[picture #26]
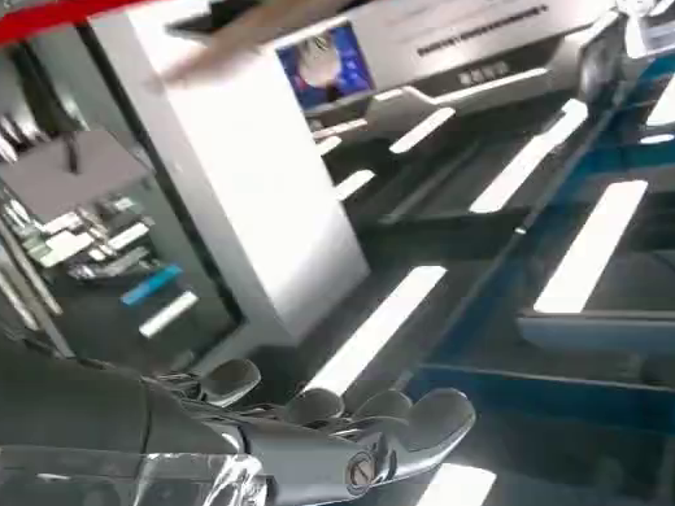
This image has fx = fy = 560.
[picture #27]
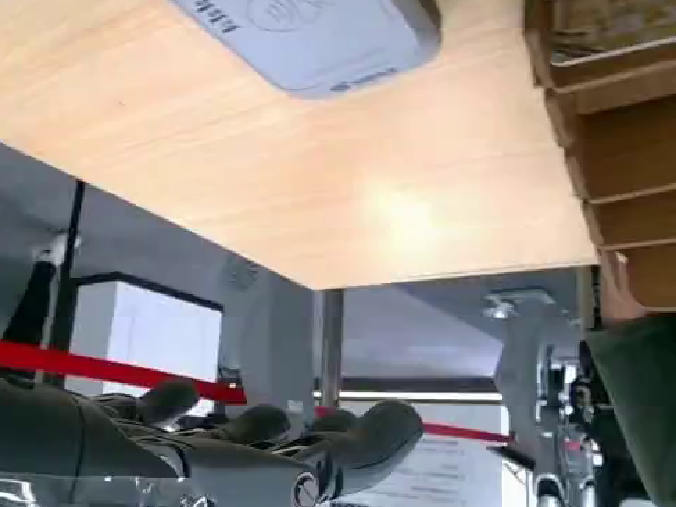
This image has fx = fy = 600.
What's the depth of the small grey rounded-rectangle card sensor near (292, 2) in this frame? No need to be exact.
25 centimetres
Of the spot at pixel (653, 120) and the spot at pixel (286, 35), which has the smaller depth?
the spot at pixel (653, 120)
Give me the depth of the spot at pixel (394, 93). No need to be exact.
36 centimetres
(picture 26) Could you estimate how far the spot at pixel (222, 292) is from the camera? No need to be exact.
367 centimetres
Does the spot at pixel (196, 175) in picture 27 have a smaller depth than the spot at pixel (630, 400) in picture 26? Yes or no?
yes
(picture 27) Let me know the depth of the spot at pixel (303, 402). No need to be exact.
165 centimetres
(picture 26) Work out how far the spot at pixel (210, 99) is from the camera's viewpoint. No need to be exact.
313 centimetres
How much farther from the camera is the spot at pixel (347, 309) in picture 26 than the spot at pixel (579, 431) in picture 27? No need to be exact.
131 centimetres
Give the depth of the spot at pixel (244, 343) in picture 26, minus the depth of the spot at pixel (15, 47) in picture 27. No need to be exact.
330 centimetres
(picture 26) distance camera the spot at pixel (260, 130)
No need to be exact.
335 centimetres
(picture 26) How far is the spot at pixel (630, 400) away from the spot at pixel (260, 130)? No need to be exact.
239 centimetres
